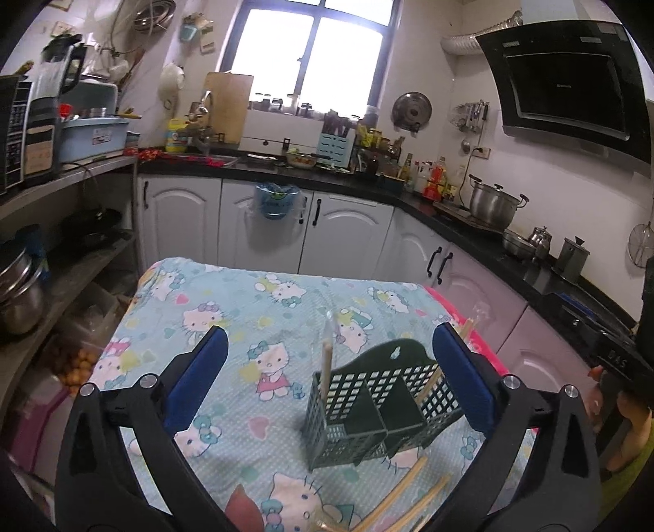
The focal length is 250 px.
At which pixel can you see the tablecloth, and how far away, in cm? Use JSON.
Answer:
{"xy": [253, 311], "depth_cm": 47.0}

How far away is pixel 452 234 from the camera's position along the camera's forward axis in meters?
0.785

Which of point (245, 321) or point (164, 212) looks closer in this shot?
point (245, 321)

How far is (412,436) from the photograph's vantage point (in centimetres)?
22.1

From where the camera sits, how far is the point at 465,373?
7.7 cm

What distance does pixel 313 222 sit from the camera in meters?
1.144

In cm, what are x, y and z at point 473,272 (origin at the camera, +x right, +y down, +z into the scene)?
(46.2, 3.6, 69.5)

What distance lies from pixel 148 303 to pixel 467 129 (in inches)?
73.20

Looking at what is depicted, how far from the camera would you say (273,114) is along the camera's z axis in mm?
1369

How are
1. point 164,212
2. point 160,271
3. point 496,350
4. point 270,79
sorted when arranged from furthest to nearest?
point 270,79
point 164,212
point 496,350
point 160,271

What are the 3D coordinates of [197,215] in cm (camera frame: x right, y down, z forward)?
(-57.7, -20.5, 101.1)

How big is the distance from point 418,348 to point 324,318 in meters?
0.267

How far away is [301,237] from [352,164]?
70.2cm

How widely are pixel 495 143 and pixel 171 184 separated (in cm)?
173.5

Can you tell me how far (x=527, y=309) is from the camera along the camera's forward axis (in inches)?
19.02

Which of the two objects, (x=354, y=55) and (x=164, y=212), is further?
(x=354, y=55)

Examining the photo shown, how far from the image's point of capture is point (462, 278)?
74.7cm

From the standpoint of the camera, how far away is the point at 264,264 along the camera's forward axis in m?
1.201
